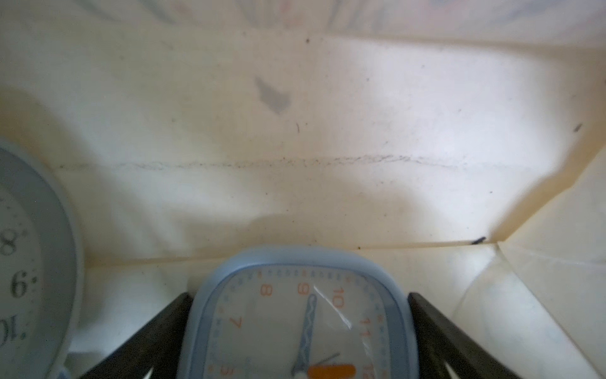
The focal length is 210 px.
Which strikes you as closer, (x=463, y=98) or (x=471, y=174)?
(x=463, y=98)

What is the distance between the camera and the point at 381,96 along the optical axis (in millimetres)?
84

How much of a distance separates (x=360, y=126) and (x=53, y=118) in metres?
0.117

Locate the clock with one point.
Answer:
(298,328)

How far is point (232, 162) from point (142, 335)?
0.065 metres

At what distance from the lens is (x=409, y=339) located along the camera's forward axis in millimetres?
83

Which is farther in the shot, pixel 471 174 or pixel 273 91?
pixel 471 174

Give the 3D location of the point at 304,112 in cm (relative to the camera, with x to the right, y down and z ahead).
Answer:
(0.2, -2.8, 8.6)

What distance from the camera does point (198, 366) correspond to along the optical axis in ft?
0.243

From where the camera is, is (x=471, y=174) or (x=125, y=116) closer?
(x=125, y=116)

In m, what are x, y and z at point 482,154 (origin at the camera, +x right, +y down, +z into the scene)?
(0.086, -0.014, 0.100)

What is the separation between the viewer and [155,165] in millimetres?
94

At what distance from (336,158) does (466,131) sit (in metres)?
0.057

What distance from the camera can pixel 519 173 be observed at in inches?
4.24

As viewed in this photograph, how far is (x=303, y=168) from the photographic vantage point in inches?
3.98

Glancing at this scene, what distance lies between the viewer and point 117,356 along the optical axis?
6.1cm

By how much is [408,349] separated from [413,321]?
10 millimetres

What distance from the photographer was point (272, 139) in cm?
9.2
